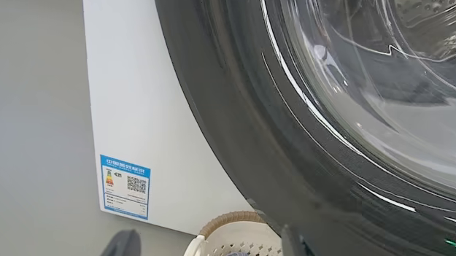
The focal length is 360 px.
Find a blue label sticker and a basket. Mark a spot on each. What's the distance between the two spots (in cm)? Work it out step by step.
Blue label sticker: at (125, 176), depth ≈ 45.5 cm
Basket: at (236, 231), depth ≈ 42.1 cm
Difference in the image plane ≈ 15.2 cm
Depth difference = 45.5 - 42.1 = 3.4 cm
Straight-line distance = √(difference in the image plane² + depth difference²) = √(15.2² + 3.4²) = 15.6 cm
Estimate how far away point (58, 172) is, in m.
0.568
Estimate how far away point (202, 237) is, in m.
0.375
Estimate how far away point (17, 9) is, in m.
0.899
